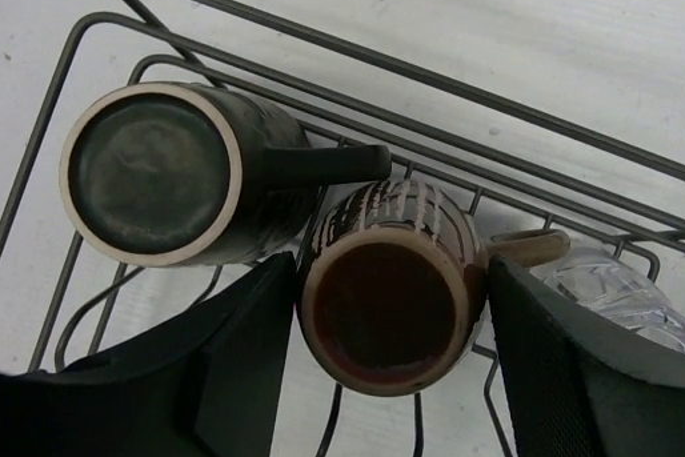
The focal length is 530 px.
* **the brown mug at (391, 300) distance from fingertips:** 0.8 in.
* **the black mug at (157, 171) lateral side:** Left.
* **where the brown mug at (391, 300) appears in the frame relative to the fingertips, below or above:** Below.
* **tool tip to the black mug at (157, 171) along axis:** 0.4 in.
